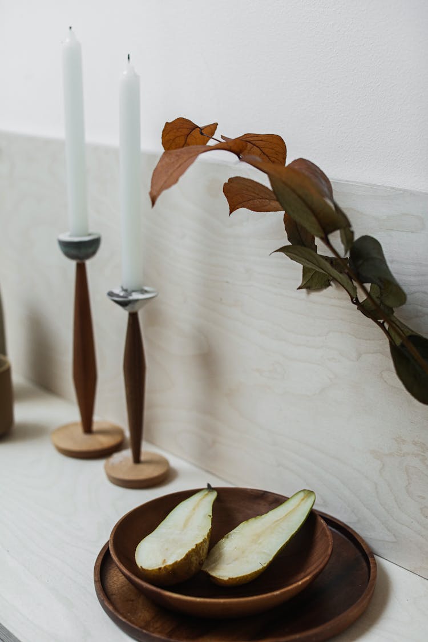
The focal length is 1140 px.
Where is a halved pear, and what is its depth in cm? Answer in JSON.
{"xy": [257, 541], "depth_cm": 99.6}
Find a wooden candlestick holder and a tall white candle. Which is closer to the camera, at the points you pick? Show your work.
Wooden candlestick holder: pixel (83, 366), depth ~ 127.1 cm
Tall white candle: pixel (130, 177), depth ~ 112.4 cm
Compare the depths: 112.4 < 127.1
Answer: tall white candle
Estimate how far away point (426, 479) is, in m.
1.004
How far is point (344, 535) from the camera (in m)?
1.068
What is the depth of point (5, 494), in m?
1.168
